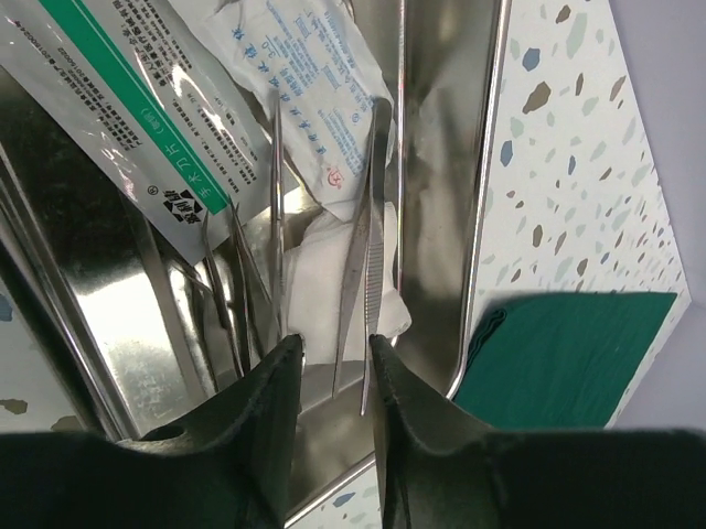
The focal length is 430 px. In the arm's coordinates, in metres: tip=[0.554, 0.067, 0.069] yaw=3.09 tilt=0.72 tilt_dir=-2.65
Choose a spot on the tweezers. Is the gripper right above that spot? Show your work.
Tweezers: pixel (366, 250)
Going straight down, the gripper lands at: (280, 290)
Offset right in the image ≈ 0.037 m
Offset up in the image ≈ 0.011 m
Image right, in the arm's axes = (cos(yaw), sin(yaw)) = (cos(3.09), sin(3.09)) = (-0.999, 0.052)
Image up, in the arm's axes = (-sin(yaw), cos(yaw)) = (-0.052, -0.999)
Move = offset right · image right + offset up · image up = 0.037 · (-0.999, 0.052) + 0.011 · (-0.052, -0.999) = (-0.038, -0.009) m
Target = tip + move = (0.554, 0.067) + (-0.038, -0.009) = (0.516, 0.058) m
Length of the move = √((-0.038)² + (-0.009)²) = 0.039 m
Lined up (within 0.02 m)? 0.039 ≥ 0.02, so no
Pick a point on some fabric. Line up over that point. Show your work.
Fabric: pixel (555, 358)
Going straight down, the gripper lands at: (280, 290)
Offset right in the image ≈ 0.312 m
Offset up in the image ≈ -0.201 m
Image right, in the arm's axes = (cos(yaw), sin(yaw)) = (cos(3.09), sin(3.09)) = (-0.999, 0.052)
Image up, in the arm's axes = (-sin(yaw), cos(yaw)) = (-0.052, -0.999)
Move = offset right · image right + offset up · image up = 0.312 · (-0.999, 0.052) + (-0.201) · (-0.052, -0.999) = (-0.301, 0.217) m
Target = tip + move = (0.554, 0.067) + (-0.301, 0.217) = (0.253, 0.284) m
Length of the move = √((-0.301)² + 0.217²) = 0.371 m
Already lined up (within 0.02 m)? 0.371 ≥ 0.02, so no
